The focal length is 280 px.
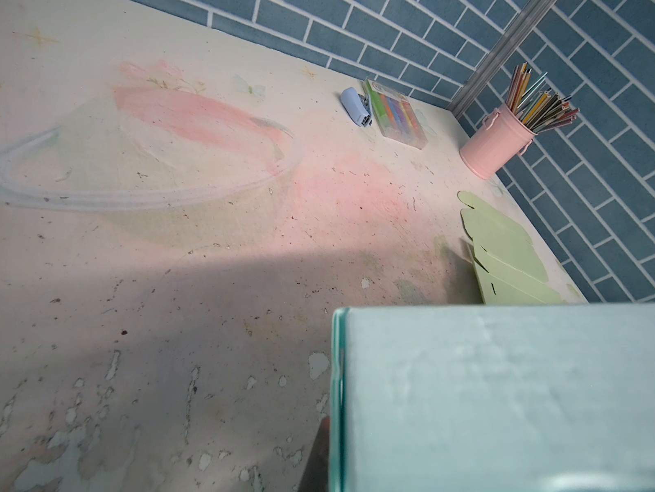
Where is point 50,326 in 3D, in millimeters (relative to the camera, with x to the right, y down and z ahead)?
(-165, 45, 170)

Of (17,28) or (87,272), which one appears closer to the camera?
(87,272)

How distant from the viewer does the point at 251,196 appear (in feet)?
0.958

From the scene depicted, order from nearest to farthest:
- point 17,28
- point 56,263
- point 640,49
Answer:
point 56,263, point 17,28, point 640,49

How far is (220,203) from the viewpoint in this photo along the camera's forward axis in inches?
10.66

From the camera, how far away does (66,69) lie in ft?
0.920

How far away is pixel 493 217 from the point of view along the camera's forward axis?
52.8 centimetres

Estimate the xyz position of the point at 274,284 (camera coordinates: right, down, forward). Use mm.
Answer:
(-47, 34, 248)

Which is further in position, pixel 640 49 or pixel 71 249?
pixel 640 49

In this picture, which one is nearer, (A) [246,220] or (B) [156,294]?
(B) [156,294]

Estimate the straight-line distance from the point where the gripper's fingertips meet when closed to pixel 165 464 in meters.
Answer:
0.131

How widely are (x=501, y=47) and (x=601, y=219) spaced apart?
450 millimetres

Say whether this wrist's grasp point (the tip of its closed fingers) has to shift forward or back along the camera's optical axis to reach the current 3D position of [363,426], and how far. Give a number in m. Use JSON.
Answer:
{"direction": "back", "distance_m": 0.040}

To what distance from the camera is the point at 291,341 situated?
0.225 meters

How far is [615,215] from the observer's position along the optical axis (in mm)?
549

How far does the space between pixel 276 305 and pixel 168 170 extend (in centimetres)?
15.3

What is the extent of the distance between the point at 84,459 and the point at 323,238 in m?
0.230

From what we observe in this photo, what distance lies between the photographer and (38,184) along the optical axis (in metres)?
0.213

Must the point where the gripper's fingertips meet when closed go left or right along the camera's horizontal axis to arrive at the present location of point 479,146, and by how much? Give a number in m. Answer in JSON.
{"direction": "right", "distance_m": 0.322}

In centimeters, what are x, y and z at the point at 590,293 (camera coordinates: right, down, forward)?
(59.5, 10.1, 58.4)

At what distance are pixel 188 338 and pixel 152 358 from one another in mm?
23

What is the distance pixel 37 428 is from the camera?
0.473ft

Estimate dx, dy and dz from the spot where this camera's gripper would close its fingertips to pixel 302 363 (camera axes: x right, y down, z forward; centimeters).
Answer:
(-2.4, 3.1, 13.0)

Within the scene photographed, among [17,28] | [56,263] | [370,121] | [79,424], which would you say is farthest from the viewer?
[370,121]

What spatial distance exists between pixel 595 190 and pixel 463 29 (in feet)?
1.431

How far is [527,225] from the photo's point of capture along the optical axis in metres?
0.602

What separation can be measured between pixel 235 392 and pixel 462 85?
877 millimetres
